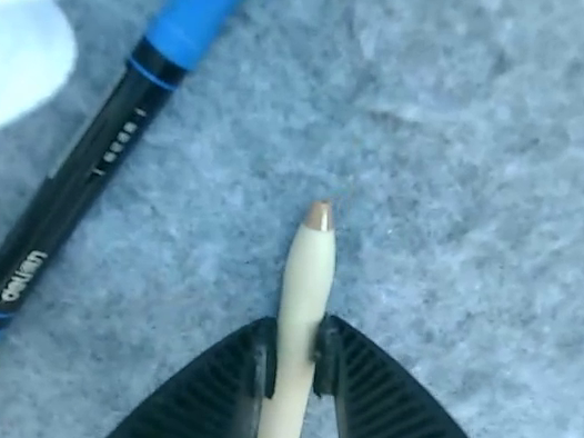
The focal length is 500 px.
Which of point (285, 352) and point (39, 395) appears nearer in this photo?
point (285, 352)

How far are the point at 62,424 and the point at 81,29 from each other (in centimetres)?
10.2

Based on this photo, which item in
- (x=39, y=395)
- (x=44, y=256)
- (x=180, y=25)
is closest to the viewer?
(x=180, y=25)

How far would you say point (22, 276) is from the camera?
11.2cm

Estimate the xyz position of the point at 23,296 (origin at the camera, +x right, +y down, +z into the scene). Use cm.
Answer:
(-6.0, 1.7, 11.6)

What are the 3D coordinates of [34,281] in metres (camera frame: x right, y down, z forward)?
(-0.057, 0.014, 0.115)

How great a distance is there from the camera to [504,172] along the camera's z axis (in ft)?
0.342

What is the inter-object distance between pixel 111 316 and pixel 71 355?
0.055 ft

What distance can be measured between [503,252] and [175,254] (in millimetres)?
75

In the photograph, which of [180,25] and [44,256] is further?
[44,256]

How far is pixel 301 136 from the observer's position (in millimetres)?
105

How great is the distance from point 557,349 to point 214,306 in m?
0.085

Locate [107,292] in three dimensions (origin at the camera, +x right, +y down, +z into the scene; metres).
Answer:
(-0.044, 0.018, 0.123)

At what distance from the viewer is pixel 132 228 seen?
0.381 ft

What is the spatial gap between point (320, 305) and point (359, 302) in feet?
0.037

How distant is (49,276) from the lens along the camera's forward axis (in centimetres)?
12.2

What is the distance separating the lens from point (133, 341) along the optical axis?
127mm

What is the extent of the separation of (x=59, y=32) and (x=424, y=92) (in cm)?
6.5

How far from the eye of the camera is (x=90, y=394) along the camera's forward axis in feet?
0.442

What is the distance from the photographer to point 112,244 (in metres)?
0.118

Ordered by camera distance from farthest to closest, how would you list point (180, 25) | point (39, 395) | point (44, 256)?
point (39, 395) → point (44, 256) → point (180, 25)

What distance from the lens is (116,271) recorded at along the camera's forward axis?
0.396 feet
